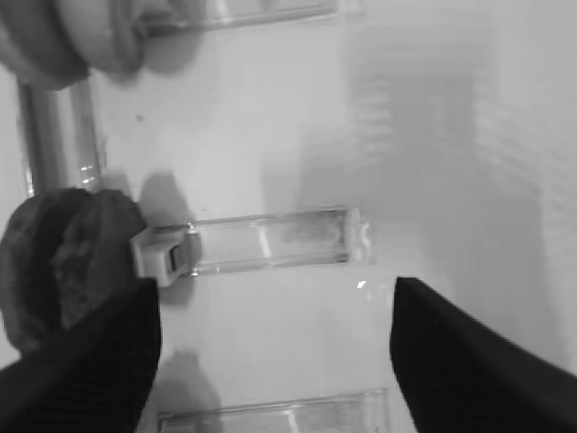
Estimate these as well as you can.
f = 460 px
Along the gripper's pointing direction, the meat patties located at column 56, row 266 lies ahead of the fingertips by 77 mm.
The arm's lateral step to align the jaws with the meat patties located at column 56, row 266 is 96 mm left.
